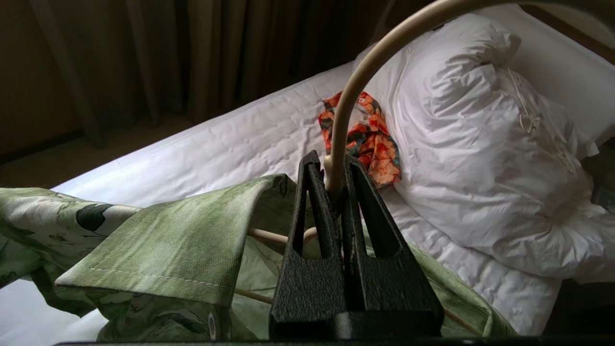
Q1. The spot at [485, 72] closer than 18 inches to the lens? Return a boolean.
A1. False

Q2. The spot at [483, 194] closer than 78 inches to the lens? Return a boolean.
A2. True

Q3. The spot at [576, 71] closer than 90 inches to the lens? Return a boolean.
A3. True

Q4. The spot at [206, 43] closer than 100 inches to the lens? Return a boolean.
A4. True

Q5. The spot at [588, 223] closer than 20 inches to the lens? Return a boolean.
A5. False

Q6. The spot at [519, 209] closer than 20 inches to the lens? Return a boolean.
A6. False

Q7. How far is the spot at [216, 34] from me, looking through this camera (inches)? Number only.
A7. 61.5

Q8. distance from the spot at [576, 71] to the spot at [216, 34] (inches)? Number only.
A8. 59.8

